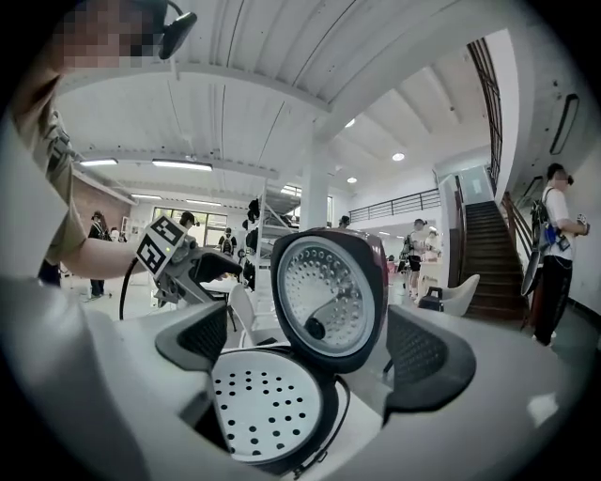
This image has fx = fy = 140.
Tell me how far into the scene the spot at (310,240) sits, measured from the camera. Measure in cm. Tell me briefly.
Around 25 centimetres.
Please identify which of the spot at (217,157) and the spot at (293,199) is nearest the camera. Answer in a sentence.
It looks like the spot at (293,199) is nearer.
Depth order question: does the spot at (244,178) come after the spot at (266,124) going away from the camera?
Yes.
